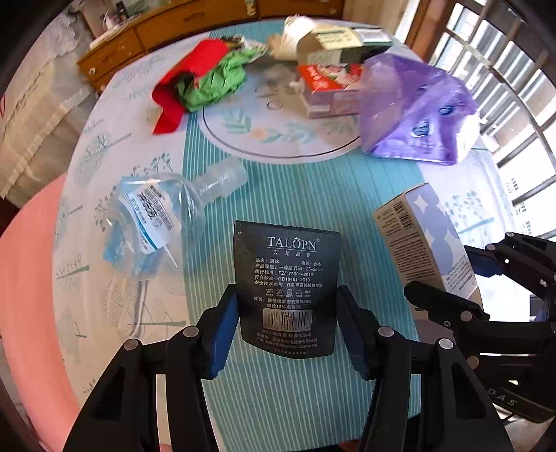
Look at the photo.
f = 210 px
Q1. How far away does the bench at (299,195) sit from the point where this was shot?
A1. 16.2 cm

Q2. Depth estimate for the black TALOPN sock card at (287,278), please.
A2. 10.7 cm

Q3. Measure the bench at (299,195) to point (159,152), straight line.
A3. 15.1 cm

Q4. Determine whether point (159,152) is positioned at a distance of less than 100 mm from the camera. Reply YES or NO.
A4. NO

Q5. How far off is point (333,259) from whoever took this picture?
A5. 11.2 cm

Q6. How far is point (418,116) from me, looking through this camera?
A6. 13.0 cm

